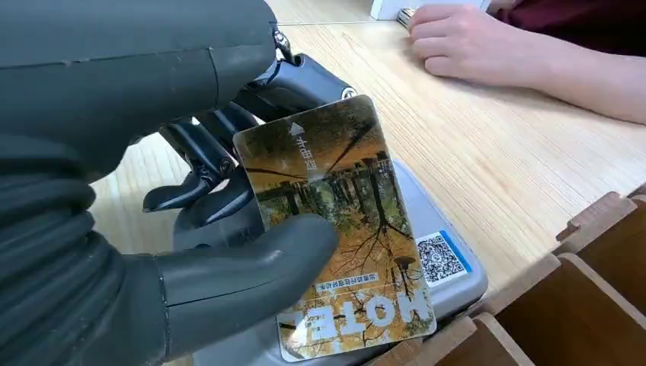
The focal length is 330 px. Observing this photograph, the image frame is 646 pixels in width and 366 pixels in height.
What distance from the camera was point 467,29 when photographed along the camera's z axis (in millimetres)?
329

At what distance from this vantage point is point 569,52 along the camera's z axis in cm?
32.4

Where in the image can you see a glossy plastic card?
(343, 228)

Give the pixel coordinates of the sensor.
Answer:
(449, 266)

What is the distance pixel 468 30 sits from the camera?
12.95 inches

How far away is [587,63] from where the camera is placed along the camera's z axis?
0.322m
